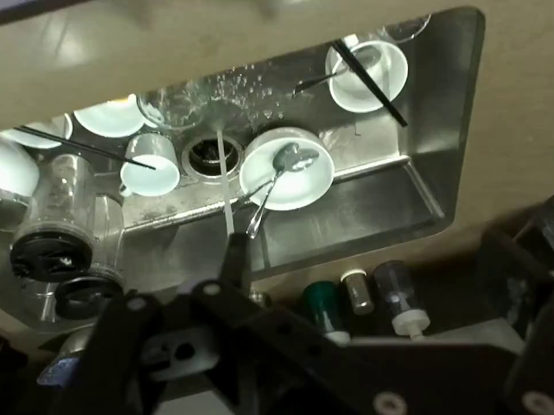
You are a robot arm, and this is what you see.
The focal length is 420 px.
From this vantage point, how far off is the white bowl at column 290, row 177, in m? About 0.778 metres
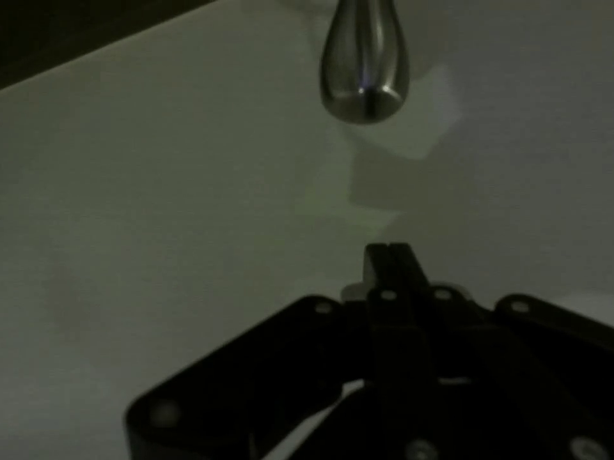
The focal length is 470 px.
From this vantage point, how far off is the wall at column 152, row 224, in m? About 0.321 metres
